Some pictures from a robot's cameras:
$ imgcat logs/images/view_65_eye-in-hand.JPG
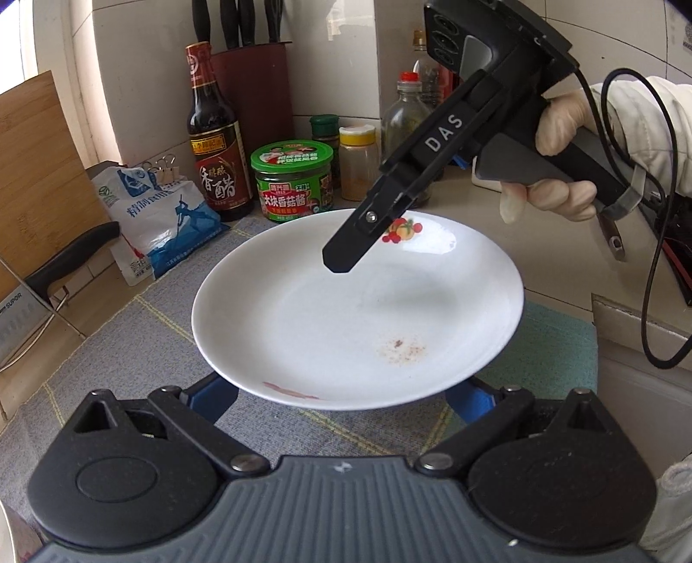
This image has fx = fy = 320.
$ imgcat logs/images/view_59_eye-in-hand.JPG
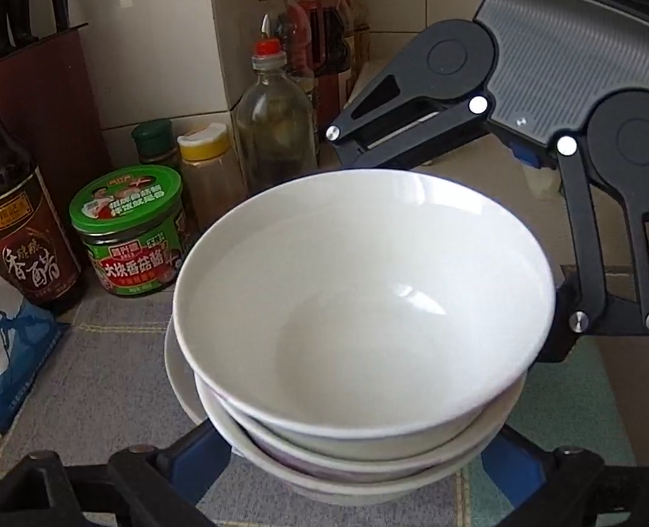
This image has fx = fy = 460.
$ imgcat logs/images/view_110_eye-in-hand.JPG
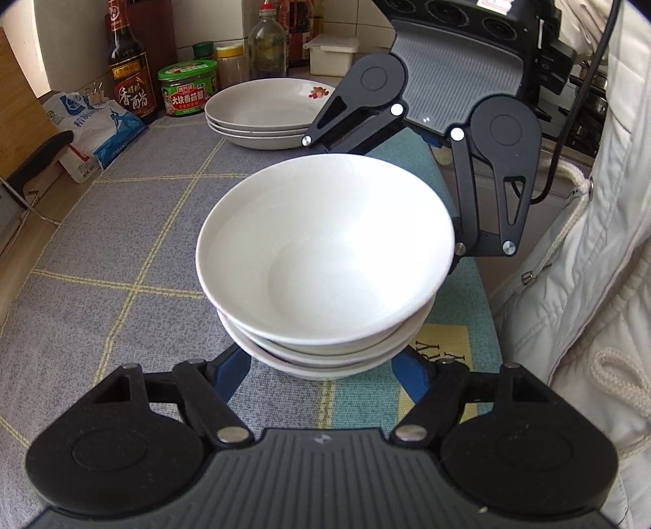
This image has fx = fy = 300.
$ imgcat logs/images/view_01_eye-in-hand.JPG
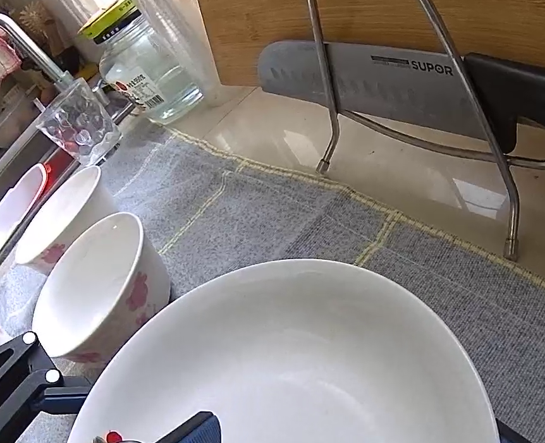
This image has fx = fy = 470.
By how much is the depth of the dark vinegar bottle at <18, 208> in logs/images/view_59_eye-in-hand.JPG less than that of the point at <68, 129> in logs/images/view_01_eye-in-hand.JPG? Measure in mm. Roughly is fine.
207 mm.
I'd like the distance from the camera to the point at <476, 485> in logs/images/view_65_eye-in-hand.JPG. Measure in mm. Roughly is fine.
49 mm.
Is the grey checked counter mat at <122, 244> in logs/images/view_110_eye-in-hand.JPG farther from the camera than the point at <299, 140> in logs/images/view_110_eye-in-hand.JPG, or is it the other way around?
The point at <299, 140> in logs/images/view_110_eye-in-hand.JPG.
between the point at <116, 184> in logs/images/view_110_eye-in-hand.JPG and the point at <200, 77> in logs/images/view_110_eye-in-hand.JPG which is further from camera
The point at <200, 77> in logs/images/view_110_eye-in-hand.JPG.
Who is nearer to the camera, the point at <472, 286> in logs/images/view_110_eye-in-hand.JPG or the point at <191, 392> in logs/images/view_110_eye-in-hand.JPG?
The point at <191, 392> in logs/images/view_110_eye-in-hand.JPG.
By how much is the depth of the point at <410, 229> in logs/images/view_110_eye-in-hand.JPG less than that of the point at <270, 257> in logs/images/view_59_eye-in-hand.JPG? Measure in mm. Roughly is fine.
24 mm.
